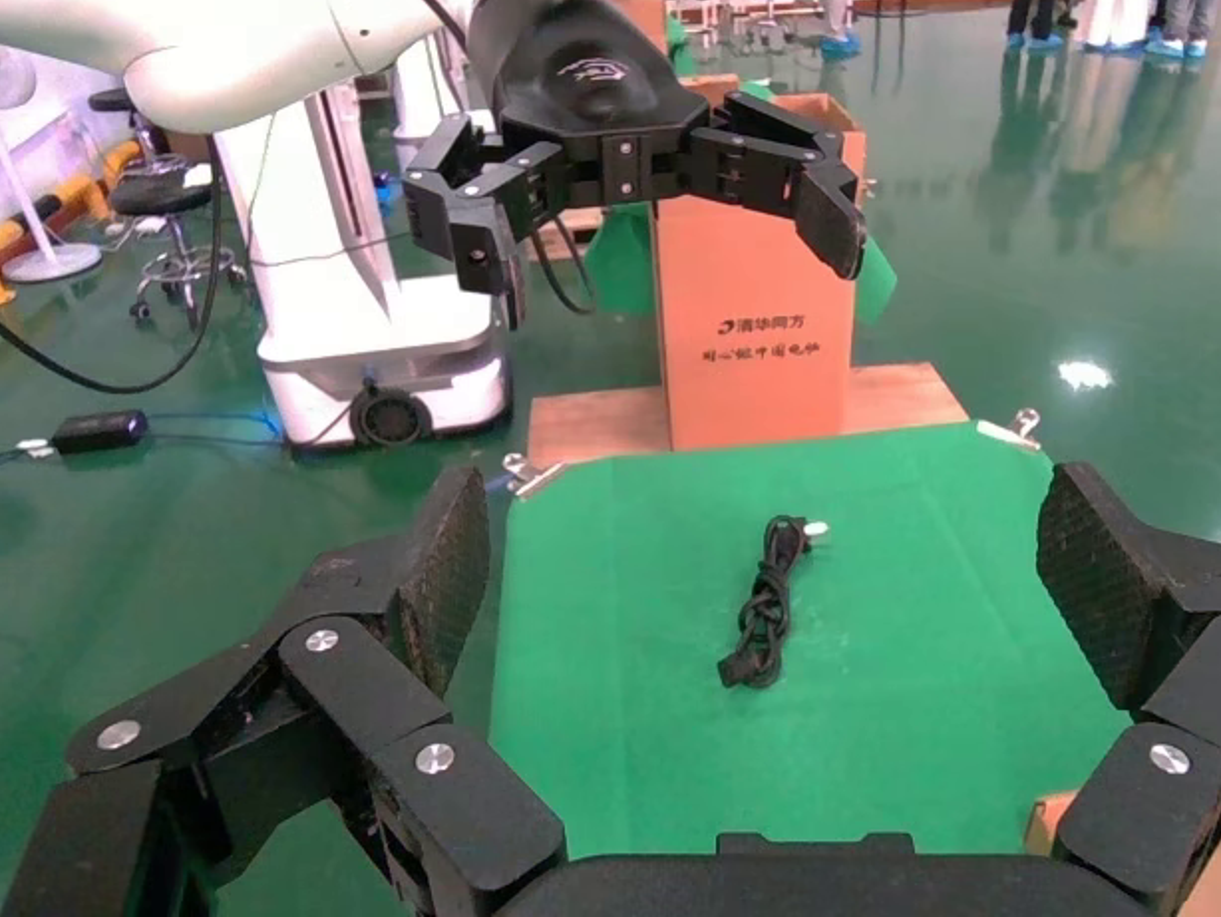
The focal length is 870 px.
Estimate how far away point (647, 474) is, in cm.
94.5
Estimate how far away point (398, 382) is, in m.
2.114
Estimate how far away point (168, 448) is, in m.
2.260
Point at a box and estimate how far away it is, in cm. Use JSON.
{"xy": [752, 301], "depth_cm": 169.8}
